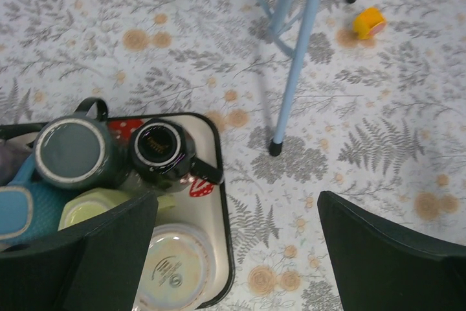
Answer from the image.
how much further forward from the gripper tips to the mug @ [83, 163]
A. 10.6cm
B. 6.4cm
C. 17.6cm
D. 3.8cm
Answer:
A
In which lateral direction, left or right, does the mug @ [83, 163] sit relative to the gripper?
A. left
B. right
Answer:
A
